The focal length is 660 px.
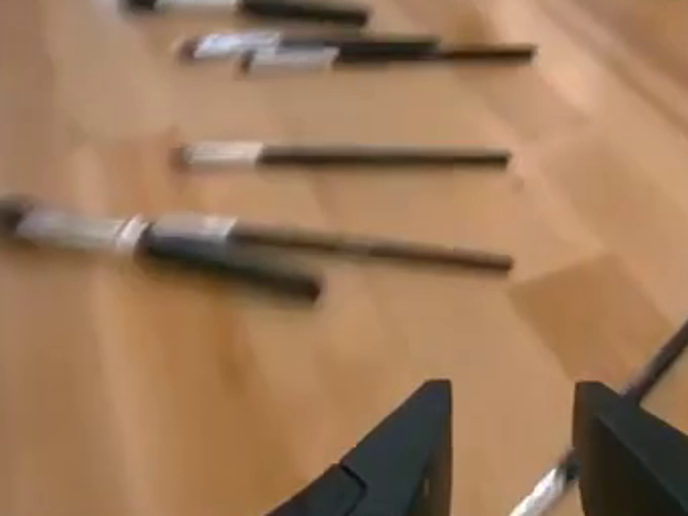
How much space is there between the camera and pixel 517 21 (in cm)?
36.4

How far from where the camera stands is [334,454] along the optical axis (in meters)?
0.19

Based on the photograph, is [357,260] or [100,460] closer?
[100,460]

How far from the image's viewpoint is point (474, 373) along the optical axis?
0.20m

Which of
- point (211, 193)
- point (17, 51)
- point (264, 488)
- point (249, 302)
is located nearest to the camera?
point (264, 488)

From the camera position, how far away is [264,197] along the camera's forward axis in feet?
0.89

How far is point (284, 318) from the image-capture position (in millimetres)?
226

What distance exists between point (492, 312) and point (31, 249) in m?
0.17

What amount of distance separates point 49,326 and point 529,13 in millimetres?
294

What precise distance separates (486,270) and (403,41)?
0.536ft

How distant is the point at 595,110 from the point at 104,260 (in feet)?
0.72

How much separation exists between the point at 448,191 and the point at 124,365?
135mm

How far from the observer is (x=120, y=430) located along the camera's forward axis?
20.3cm

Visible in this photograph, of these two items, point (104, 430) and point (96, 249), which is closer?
point (104, 430)

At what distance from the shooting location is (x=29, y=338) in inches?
9.09

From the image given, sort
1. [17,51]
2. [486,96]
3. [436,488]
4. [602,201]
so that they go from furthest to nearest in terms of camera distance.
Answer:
[17,51]
[486,96]
[602,201]
[436,488]

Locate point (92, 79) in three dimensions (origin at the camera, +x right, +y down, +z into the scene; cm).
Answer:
(-11.8, -8.4, 34.3)

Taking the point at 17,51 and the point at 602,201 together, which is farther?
the point at 17,51

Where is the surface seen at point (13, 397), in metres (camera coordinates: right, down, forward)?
(-0.098, 0.043, 0.214)

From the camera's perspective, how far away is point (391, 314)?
0.22 meters

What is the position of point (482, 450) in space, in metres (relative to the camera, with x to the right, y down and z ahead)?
(0.040, 0.056, 0.185)

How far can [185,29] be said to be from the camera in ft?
1.23

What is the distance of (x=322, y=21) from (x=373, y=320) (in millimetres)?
211
